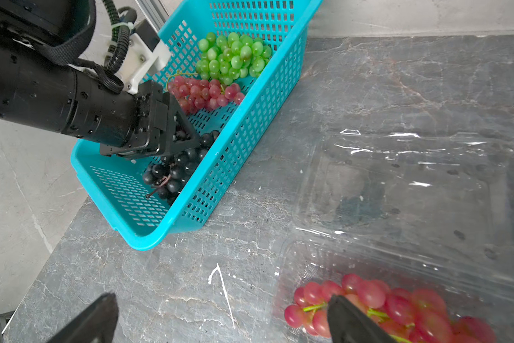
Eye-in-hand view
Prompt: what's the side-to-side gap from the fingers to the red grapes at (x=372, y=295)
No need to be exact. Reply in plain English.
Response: Estimate: 11 cm to the right.

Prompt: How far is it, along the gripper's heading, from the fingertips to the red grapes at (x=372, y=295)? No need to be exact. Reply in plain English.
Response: Roughly 5 cm ahead of the tips.

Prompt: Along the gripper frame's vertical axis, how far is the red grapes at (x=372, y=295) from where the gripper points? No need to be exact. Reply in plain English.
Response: Go 6 cm down.

